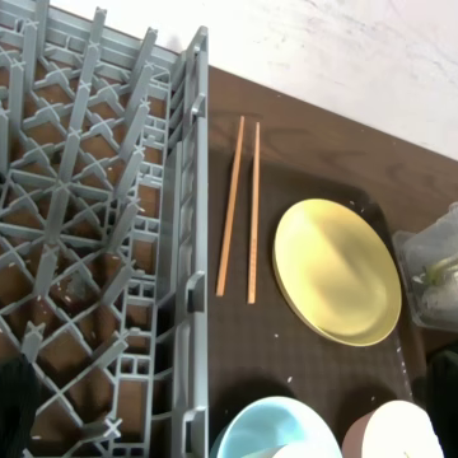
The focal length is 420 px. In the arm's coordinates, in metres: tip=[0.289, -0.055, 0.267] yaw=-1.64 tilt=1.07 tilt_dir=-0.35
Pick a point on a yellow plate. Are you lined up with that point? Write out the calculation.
Yellow plate: at (333, 266)
Where the gripper would land if lowered straight down: (58, 446)
Offset right in the image ≈ 0.279 m
Offset up in the image ≈ 0.207 m
Image right, in the arm's axes = (cos(yaw), sin(yaw)) = (cos(-1.64), sin(-1.64)) = (-0.069, -0.998)
Image up, in the arm's axes = (-sin(yaw), cos(yaw)) = (0.998, -0.069)
Move = offset right × image right + offset up × image up = 0.279 × (-0.069, -0.998) + 0.207 × (0.998, -0.069) = (0.187, -0.293) m
New position = tip + move = (0.289, -0.055) + (0.187, -0.293) = (0.476, -0.348) m
Distance to move = √(0.187² + (-0.293)²) = 0.348 m
Lined up (within 0.02 m)? 0.348 ≥ 0.02, so no
